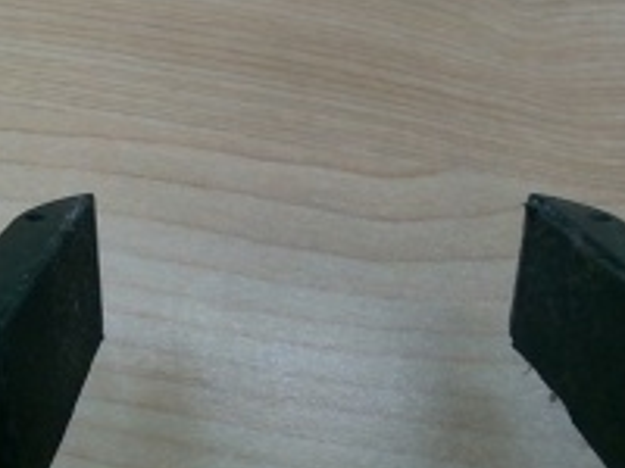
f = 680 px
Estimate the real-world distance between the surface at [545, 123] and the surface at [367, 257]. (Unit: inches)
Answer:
2
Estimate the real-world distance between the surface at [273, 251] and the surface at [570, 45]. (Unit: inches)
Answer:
3
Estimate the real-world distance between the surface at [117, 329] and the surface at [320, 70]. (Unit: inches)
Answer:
3
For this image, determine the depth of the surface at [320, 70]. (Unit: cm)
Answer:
15
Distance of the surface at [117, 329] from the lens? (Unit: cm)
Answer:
13
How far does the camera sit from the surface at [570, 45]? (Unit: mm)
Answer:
157
